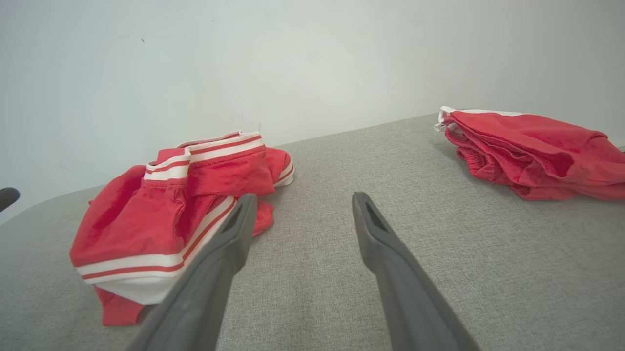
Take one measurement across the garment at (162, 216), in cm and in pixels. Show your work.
Actual size ≈ 18.5 cm
Edges: (90, 283), (253, 133)
Size in pixels = sqrt((253 - 90)^2 + (283 - 133)^2) = 222 px
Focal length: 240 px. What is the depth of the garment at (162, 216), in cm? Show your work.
Distance = focal length * actual size / size in pixels = 240 * 18.5 / 222 = 20.0 cm
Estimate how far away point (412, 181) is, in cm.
27.4
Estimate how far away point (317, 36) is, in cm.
51.8
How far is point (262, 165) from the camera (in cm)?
24.7
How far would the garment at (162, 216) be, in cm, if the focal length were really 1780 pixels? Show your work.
Distance = focal length * actual size / size in pixels = 1780 * 18.5 / 222 = 148.3 cm
